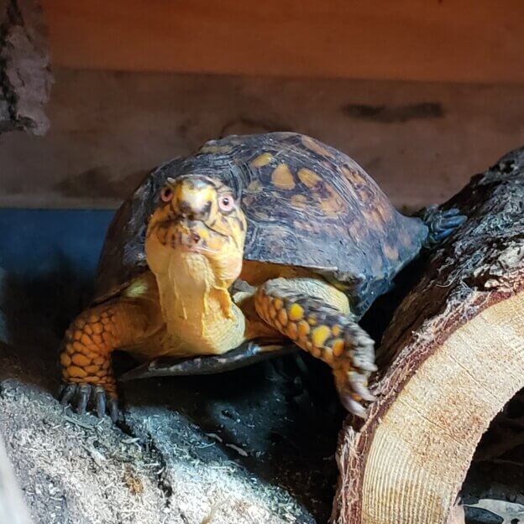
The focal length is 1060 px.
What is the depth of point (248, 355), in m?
0.343
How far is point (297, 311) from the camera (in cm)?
32.9
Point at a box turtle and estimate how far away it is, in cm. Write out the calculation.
Position in the image: (245, 267)
Edges: (67, 330), (453, 210)
Size in the image = √((453 - 67)² + (330 - 210)²) = 404 px
Physical size ≈ 13.5 cm
Depth = focal length · physical size / size in the image = 1060 · 13.5 / 404 = 35.4 cm
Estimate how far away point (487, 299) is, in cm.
30.2
